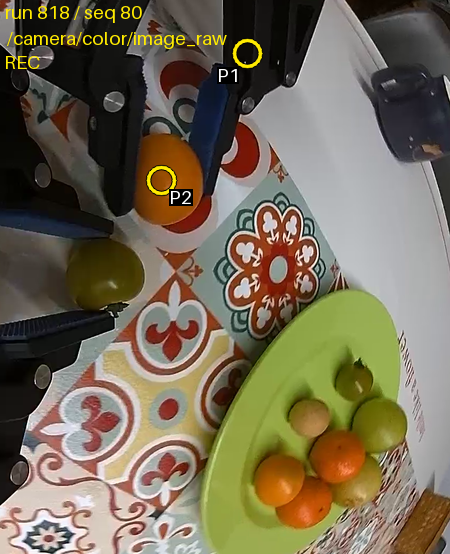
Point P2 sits 11.3 cm from the camera.
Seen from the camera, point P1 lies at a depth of 10.4 cm.
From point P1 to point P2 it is 6.0 cm.
